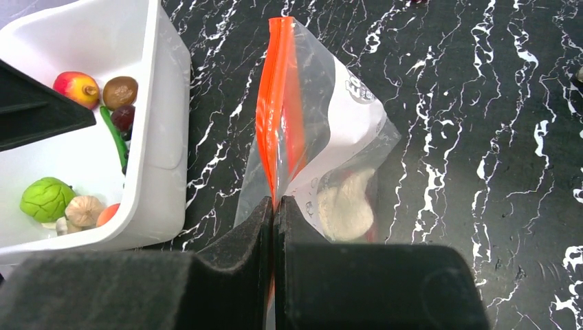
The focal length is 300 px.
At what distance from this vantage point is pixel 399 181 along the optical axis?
0.388m

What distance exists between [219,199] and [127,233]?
133mm

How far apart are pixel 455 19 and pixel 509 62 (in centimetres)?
11.0

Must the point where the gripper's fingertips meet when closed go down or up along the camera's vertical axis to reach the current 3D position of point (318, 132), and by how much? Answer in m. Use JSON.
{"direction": "up", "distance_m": 0.034}

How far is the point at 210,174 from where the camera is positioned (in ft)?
1.523

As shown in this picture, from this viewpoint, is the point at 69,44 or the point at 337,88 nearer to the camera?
the point at 337,88

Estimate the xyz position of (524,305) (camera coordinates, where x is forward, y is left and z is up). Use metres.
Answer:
(0.307, -0.242, -0.143)

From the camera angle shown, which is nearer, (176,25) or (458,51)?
(458,51)

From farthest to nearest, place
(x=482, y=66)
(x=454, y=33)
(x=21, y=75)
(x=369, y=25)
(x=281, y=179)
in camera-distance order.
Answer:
(x=369, y=25) → (x=454, y=33) → (x=482, y=66) → (x=21, y=75) → (x=281, y=179)

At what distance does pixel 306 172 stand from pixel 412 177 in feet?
0.958

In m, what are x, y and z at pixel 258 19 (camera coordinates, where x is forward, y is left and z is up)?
(0.575, 0.065, 0.288)

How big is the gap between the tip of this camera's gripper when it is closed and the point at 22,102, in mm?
196

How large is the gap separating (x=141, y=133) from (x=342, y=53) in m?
0.334

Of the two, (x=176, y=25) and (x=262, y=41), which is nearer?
(x=262, y=41)

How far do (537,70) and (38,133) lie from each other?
55.9 centimetres

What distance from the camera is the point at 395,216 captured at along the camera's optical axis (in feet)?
1.224

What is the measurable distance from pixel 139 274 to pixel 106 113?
0.633 m

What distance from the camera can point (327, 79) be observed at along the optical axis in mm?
151

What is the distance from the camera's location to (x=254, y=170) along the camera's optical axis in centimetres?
44.8

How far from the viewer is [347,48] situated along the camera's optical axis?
0.494 meters

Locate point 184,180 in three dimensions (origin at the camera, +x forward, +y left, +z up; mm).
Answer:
(447, 161, -19)

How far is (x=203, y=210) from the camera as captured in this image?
44.3 cm

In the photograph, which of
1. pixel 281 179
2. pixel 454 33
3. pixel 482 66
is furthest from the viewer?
pixel 454 33

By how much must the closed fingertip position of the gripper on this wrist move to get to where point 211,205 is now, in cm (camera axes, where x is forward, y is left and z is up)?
(29.3, 11.1, -3.9)

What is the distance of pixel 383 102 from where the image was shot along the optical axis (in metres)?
0.438

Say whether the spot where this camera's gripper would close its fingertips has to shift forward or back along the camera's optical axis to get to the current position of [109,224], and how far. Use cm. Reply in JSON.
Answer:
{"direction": "forward", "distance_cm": 14.8}

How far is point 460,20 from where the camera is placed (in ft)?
1.513
